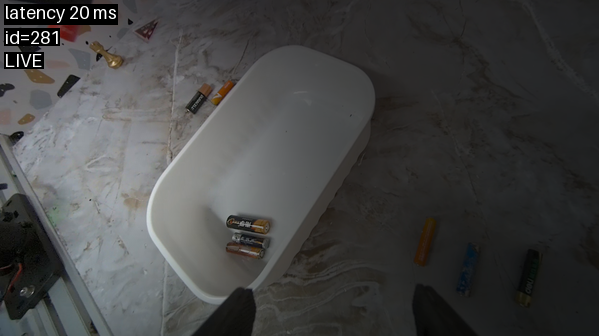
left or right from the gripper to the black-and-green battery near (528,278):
Right.
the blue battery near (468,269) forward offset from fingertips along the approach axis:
85 millimetres.
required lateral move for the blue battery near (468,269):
Right.
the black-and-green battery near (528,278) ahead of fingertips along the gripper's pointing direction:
73 millimetres.
